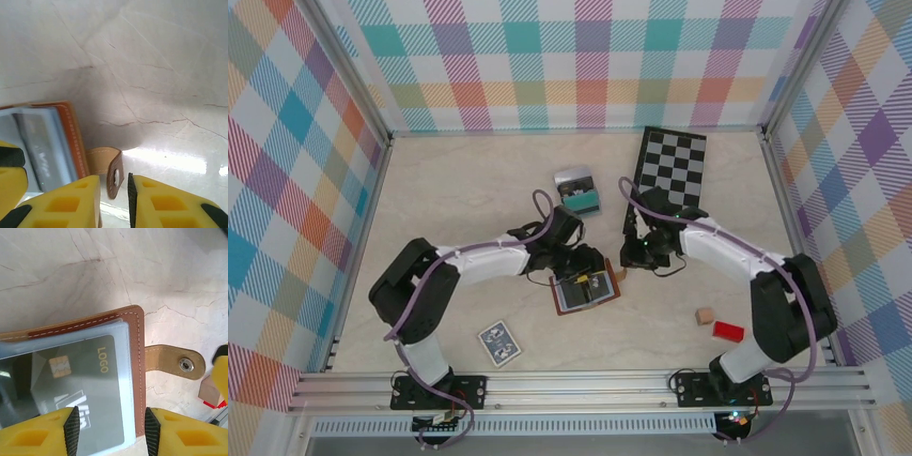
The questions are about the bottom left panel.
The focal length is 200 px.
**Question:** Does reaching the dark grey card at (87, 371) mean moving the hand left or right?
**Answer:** Left.

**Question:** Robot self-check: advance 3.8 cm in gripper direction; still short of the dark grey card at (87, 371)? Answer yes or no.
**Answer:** No.

